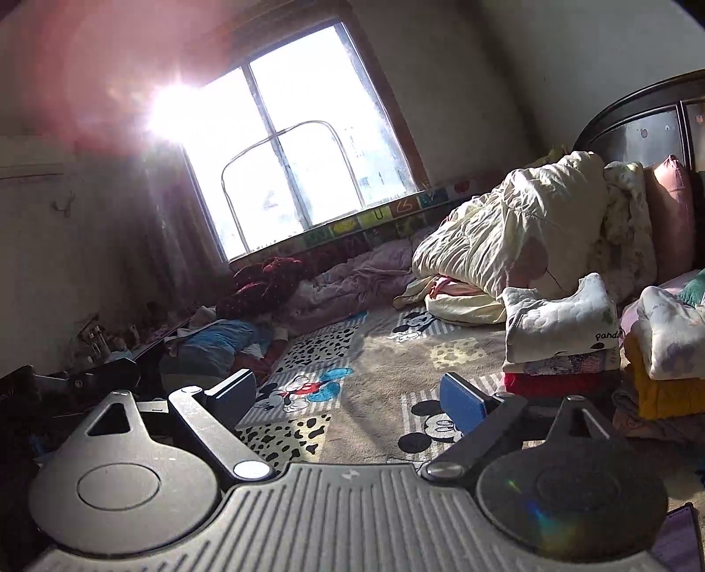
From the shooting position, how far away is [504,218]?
33.68 inches

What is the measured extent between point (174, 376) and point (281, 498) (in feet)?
4.29

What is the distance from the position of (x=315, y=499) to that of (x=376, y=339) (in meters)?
1.07

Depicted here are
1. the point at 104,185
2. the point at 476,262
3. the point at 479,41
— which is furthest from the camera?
the point at 104,185

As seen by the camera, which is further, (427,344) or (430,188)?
(430,188)

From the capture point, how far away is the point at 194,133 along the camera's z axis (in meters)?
1.85

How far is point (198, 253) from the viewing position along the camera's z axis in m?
2.03

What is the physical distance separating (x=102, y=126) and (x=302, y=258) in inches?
73.40

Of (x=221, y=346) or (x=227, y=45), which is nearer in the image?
(x=221, y=346)

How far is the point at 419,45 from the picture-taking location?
4.756 ft

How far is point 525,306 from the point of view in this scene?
0.49 m

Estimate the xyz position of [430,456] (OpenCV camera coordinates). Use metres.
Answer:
(0.143, 0.278, 0.513)

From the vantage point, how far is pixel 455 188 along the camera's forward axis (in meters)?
1.65

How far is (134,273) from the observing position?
81.08 inches

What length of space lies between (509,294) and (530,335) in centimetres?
11.8

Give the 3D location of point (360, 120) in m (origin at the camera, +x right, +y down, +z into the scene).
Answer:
(0.067, -1.009, 1.686)

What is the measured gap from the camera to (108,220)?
196.5cm

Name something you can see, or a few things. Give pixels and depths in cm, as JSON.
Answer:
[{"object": "white quilted garment", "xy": [560, 321], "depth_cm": 40.8}, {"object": "bedsheet", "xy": [379, 352], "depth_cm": 99.8}]
